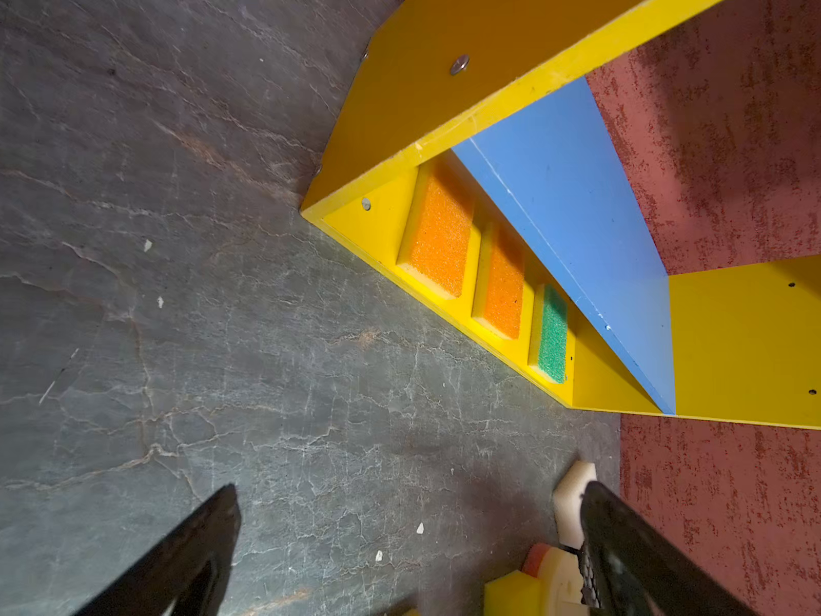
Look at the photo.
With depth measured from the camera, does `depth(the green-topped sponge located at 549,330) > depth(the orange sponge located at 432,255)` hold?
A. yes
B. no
A. yes

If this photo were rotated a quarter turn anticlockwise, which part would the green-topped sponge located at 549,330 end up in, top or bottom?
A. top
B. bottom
A. top

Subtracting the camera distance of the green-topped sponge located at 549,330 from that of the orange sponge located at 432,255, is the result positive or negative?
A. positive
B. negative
B. negative

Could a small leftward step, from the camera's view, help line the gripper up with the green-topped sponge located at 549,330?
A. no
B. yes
A. no

